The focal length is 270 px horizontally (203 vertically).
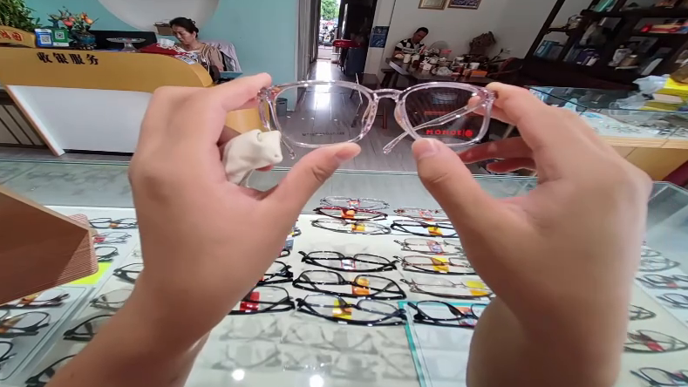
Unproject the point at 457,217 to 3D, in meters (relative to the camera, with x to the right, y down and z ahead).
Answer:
(0.052, 0.013, 0.136)

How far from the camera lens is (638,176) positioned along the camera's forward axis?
0.409 feet

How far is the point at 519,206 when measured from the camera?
5.24 inches

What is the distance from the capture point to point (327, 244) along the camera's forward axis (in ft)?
2.466

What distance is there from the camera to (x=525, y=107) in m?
0.143

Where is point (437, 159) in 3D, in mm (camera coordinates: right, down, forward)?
(46, -23, 139)

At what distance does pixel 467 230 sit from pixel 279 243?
0.288ft

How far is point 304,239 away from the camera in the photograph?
2.465ft

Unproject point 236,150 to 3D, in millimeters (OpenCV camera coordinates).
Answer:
(-49, -25, 116)

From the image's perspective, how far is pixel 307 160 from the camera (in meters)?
0.136

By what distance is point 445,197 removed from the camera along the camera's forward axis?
13.5 centimetres

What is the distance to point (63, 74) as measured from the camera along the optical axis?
139.7cm

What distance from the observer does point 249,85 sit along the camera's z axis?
12.1cm
